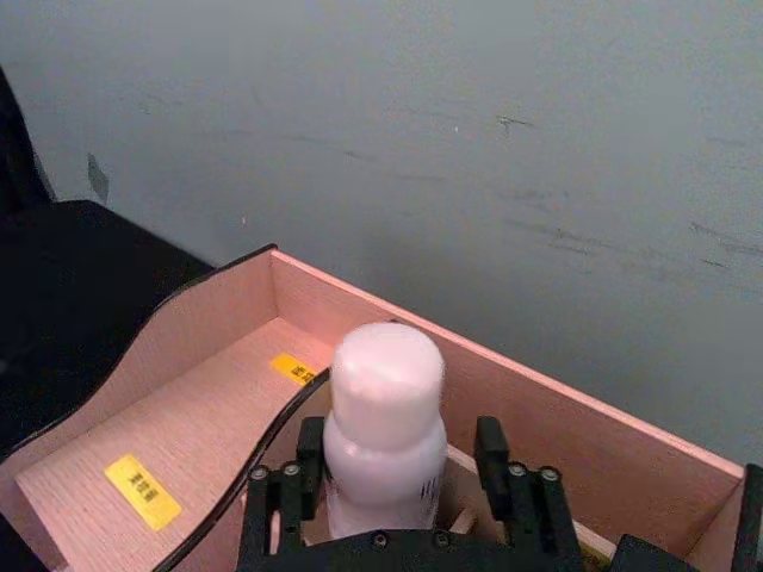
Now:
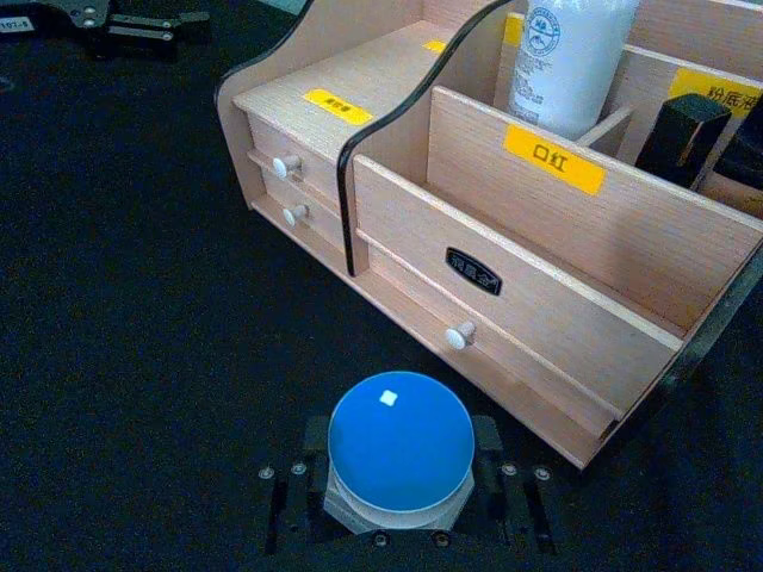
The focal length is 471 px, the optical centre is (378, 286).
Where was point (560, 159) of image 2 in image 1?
out of view
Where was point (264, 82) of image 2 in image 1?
[63, 445]
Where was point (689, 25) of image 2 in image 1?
[529, 400]
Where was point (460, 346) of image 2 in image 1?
out of view
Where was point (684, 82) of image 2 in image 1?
hidden
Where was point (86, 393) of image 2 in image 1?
out of view
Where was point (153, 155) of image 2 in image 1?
out of view
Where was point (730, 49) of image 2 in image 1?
[573, 433]
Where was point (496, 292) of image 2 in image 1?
out of view
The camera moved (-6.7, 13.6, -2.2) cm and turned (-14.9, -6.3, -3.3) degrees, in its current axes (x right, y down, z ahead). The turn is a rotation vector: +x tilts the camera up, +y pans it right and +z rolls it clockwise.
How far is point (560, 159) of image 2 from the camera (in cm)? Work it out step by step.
In image 1: out of view, so can't triangulate
Depth by eye: about 20.8 cm
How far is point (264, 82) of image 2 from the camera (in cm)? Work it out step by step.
In image 1: (63, 445)
Lens distortion: small
Corrected for the turn = (63, 445) rotated by (14.9, 6.3, 3.3) degrees = (141, 297)
Shift in y = 297 - 82 = 215 px
Pixels from centre = 297 - 286 = 11 px
Depth = (focal length * move down - pixels from centre * move ahead) / shift = (471 * 13.6 - 11 * (-2.2)) / 215 = (6405.6 - (-24.2)) / 215 = 6429.8 / 215 = 29.9 cm
